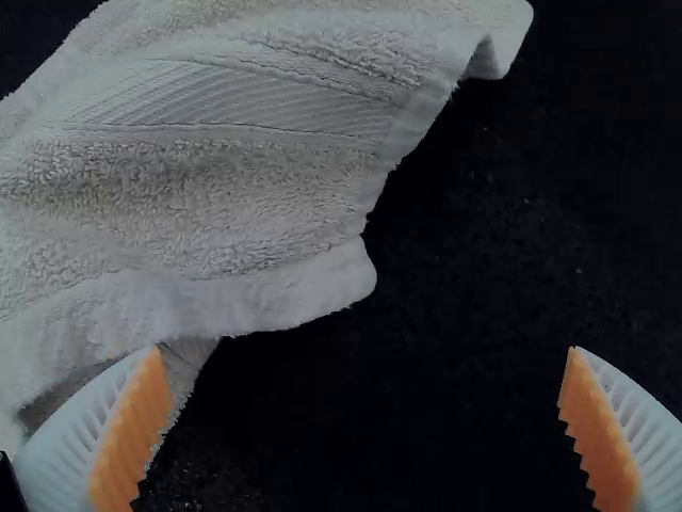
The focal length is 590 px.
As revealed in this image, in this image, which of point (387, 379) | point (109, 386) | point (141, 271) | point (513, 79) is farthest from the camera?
point (513, 79)

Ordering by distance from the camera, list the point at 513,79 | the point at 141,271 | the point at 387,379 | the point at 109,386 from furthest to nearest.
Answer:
the point at 513,79 > the point at 387,379 > the point at 141,271 > the point at 109,386

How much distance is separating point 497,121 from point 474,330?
7.5 centimetres

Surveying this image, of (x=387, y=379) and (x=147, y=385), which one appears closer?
(x=147, y=385)

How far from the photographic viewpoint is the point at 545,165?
0.203 metres

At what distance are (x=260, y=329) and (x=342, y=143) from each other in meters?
0.054

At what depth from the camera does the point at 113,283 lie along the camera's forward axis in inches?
4.72

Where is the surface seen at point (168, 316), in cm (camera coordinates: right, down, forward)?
(-4.6, 1.1, 12.7)

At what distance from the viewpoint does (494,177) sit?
0.200 metres

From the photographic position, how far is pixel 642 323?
202 mm

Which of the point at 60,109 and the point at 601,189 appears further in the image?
the point at 601,189

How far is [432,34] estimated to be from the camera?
125 millimetres

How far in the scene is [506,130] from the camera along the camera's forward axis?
7.98 inches

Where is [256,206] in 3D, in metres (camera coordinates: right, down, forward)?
(-0.030, -0.016, 0.151)

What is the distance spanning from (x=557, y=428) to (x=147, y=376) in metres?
0.143

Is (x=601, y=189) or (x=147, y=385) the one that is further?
(x=601, y=189)

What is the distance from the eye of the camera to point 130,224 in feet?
0.430

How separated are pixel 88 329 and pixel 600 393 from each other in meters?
0.103

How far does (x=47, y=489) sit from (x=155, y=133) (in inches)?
3.27

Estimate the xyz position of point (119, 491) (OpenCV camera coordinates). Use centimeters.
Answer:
(-4.5, 4.0, 8.8)

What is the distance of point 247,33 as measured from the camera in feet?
0.398

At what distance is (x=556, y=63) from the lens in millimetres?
210

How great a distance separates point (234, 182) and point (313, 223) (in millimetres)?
28
